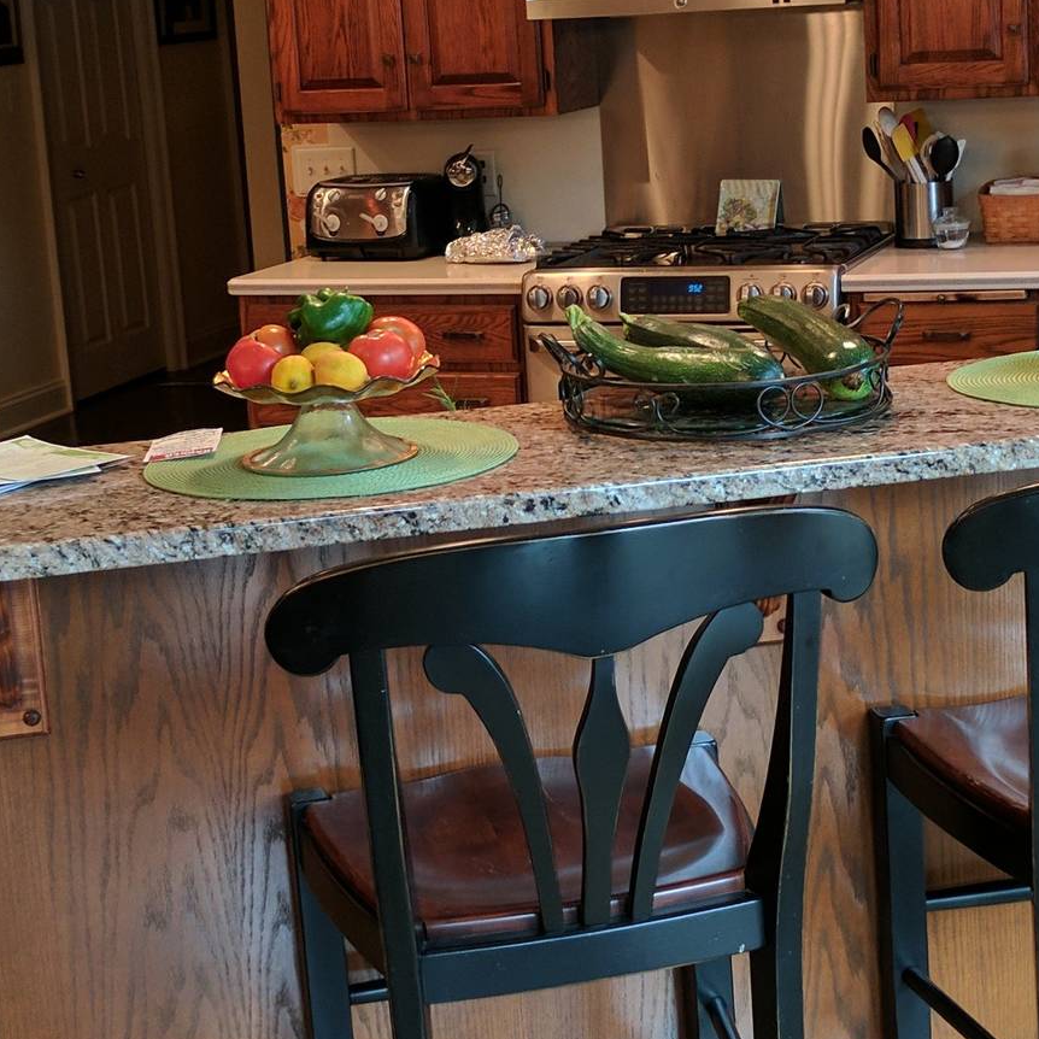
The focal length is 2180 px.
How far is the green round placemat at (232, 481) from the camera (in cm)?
234.0
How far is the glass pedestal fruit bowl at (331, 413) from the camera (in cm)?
233.0
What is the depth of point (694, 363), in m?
2.387
